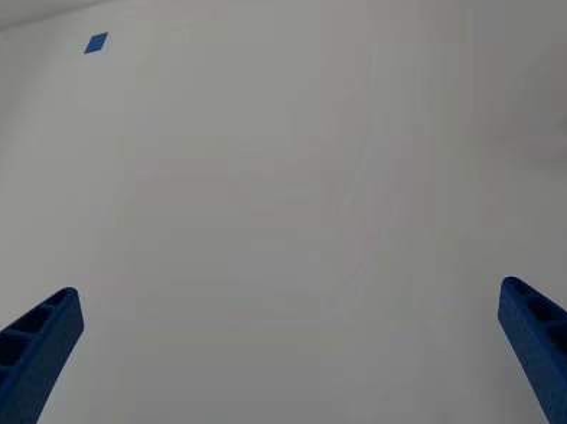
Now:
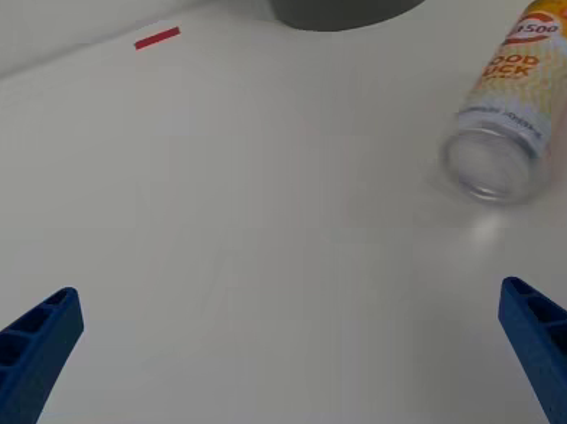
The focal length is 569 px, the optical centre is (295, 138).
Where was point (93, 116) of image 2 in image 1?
[258, 22]
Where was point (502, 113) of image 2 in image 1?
out of view
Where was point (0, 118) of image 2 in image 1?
[180, 15]
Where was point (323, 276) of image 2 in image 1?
[445, 188]
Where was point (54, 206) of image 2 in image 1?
[218, 94]
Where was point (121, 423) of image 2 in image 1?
[254, 268]
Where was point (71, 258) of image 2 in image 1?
[228, 138]
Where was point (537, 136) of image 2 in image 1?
out of view
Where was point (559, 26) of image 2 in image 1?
out of view
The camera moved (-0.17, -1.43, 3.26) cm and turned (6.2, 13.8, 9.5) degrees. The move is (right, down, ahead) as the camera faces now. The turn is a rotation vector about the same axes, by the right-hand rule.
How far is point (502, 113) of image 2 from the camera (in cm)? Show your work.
In image 1: out of view, so can't triangulate
Depth ~ 26.3 cm
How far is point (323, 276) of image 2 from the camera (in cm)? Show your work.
In image 1: (445, 188)
Lens distortion: small
Corrected for the turn = (445, 188) rotated by (-6.2, -13.8, -9.5) degrees = (317, 234)
Shift in y = 234 - 276 = -42 px
Pixels from centre = 234 - 138 = 96 px
Depth = (focal length * move down - pixels from centre * move ahead) / shift = (569 * (-1.43) - 96 * 3.26) / (-42) = (-813.67 - 312.96) / (-42) = -1126.63 / (-42) = 26.8 cm
